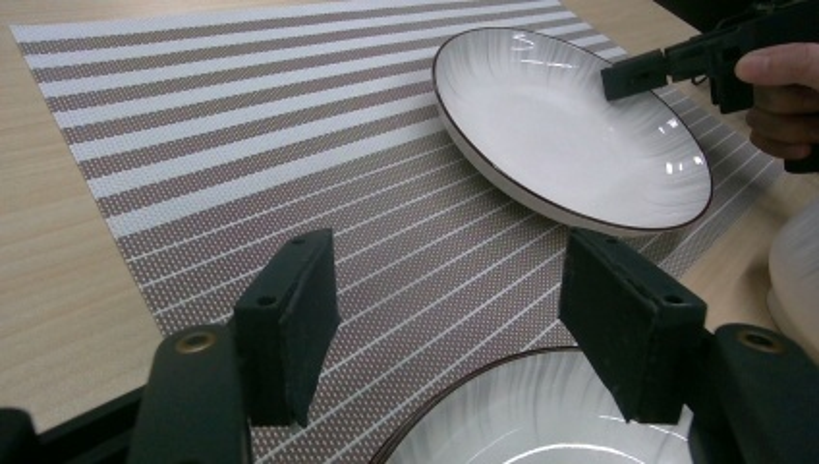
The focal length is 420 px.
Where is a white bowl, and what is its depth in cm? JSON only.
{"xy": [595, 159], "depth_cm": 27.6}
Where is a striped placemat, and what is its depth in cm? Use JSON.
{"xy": [254, 132], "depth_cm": 21.6}
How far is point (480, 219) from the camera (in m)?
0.222
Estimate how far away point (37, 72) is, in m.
0.202
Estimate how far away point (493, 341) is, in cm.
18.1
